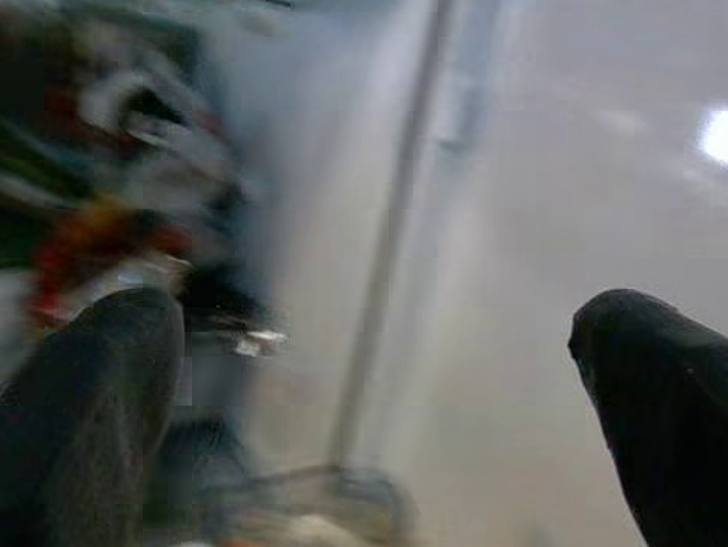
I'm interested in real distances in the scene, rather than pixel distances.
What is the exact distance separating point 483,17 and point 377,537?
0.271m

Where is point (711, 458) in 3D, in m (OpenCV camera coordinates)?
(0.038, 0.020, 0.070)

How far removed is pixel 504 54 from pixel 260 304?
273mm

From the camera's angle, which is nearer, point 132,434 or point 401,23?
point 132,434

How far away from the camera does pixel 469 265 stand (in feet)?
1.048

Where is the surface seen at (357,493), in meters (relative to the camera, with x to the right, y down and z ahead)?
(-0.004, 0.126, 0.358)

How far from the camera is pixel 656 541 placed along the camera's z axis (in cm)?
8.2

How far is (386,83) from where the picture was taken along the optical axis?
0.385 metres

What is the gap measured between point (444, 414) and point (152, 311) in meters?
0.263

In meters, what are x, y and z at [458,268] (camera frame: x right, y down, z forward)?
(0.049, -0.003, 0.327)

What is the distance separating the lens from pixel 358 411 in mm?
392

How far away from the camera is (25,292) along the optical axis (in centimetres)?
42.3

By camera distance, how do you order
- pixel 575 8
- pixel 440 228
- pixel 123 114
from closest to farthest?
pixel 575 8 → pixel 440 228 → pixel 123 114

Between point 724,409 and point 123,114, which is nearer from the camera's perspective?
point 724,409

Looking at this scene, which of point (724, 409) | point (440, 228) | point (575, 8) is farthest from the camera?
point (440, 228)

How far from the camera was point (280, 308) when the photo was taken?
47.6cm

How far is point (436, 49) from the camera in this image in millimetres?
341

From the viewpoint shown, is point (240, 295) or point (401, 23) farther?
point (240, 295)

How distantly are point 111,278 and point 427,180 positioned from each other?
24.7 centimetres

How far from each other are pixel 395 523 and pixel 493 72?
0.795 feet

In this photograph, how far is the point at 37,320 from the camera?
0.426 meters

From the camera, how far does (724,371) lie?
7.2 cm

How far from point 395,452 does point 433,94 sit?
204mm
